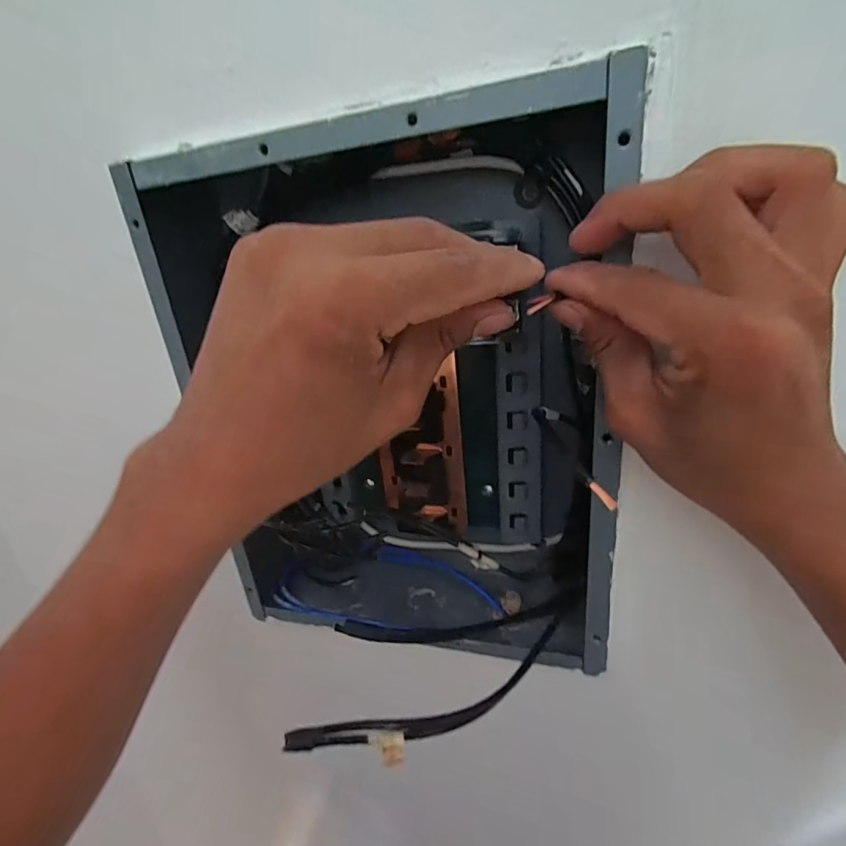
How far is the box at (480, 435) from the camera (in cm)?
28.2
